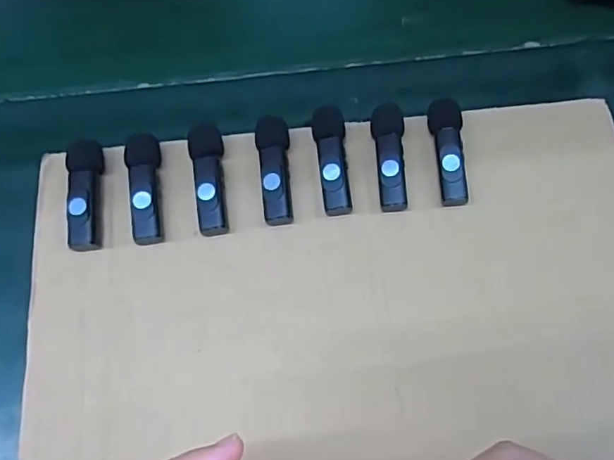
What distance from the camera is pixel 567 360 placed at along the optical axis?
0.279m

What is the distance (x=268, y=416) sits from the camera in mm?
278

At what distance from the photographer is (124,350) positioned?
0.963 feet

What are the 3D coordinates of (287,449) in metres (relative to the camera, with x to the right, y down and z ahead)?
(-0.009, 0.111, 0.272)

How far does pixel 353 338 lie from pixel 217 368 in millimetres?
73

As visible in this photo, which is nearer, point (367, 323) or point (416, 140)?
point (367, 323)

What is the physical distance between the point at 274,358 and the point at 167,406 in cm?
5.8

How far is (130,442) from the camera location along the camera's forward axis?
0.275 metres

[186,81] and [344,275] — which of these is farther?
[186,81]

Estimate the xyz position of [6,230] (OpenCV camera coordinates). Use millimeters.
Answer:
(-188, 0, 349)

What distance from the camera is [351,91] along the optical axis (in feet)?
1.201

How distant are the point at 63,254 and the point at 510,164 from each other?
0.264m

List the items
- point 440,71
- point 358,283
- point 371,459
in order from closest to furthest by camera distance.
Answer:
point 371,459
point 358,283
point 440,71

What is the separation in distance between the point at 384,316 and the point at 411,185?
0.080 m

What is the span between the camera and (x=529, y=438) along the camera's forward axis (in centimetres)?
26.2

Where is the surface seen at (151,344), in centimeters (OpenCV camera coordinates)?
(-8.3, 6.1, 29.3)

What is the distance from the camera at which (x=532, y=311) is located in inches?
11.37

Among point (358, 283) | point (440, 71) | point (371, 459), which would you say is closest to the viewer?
point (371, 459)

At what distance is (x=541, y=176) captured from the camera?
31.4cm

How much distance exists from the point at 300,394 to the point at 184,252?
0.336ft

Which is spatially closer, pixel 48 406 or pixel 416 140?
pixel 48 406

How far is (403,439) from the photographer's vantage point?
27.0 cm

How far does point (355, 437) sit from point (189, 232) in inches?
5.68
